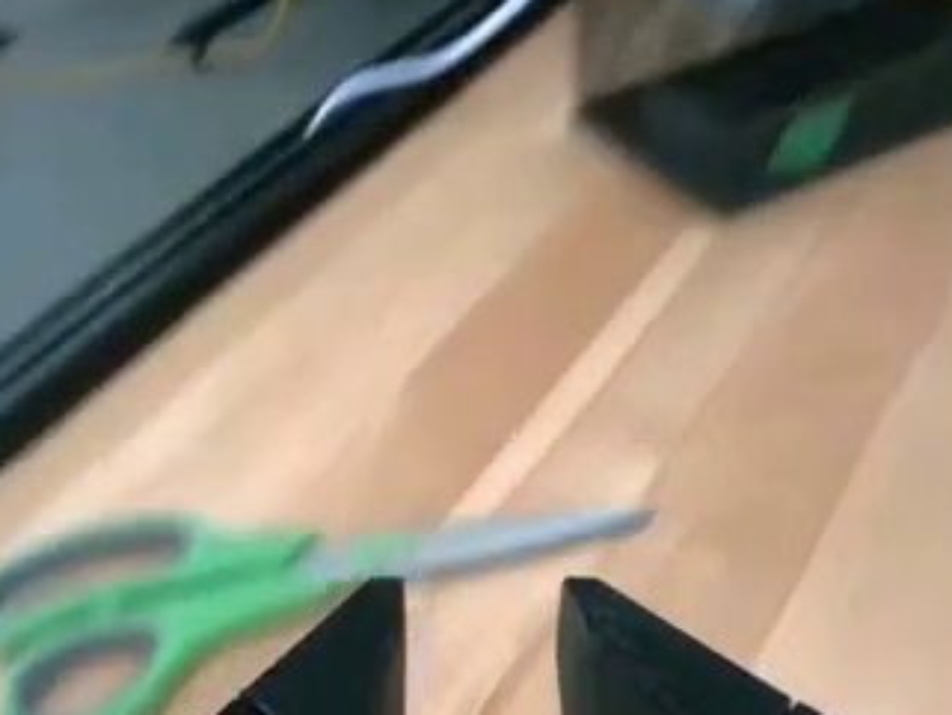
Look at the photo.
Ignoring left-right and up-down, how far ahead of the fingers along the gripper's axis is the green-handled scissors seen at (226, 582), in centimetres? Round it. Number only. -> 15
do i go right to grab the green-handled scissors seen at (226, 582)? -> no
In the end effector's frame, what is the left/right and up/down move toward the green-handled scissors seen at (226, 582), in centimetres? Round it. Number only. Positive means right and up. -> [-5, -7]
